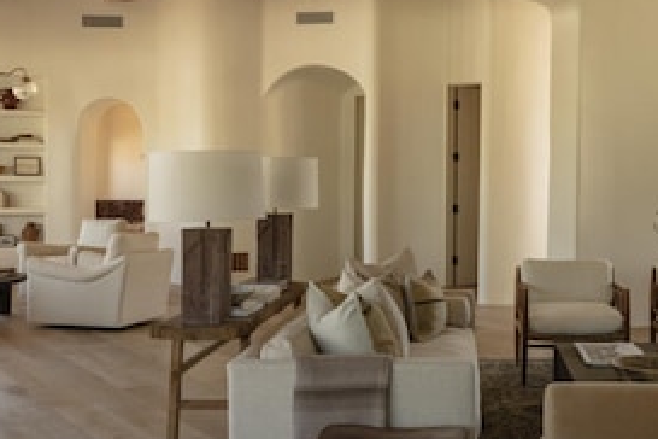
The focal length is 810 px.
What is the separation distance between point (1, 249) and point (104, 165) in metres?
2.33

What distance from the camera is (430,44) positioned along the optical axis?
918 cm

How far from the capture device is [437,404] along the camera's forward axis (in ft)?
11.0

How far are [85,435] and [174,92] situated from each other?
6.48 metres

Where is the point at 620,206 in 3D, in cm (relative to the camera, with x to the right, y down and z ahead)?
(255, -11, 676)

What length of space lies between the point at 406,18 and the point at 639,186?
3658 millimetres

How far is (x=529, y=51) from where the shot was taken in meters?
8.31

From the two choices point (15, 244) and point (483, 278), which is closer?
point (483, 278)

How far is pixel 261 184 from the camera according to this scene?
4023mm

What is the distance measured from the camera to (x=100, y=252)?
8474 mm

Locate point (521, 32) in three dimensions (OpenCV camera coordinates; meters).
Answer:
(2.05, -1.99, 8.31)

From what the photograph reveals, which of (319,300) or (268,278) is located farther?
(268,278)

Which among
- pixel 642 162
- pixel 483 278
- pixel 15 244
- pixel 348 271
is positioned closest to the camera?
pixel 348 271

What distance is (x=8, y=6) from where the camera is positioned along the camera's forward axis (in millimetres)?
10551

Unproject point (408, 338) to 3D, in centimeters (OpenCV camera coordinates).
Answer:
(46, 66, 452)

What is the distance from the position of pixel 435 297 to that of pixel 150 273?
3.66m

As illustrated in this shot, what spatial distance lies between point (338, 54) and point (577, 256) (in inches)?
162

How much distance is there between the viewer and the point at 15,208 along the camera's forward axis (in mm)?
11000

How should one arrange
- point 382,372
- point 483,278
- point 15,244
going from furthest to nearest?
1. point 15,244
2. point 483,278
3. point 382,372

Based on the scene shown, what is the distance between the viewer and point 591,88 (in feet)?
22.0

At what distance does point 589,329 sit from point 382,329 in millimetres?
2141

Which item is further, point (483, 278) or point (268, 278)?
point (483, 278)

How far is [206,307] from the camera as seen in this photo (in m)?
3.94
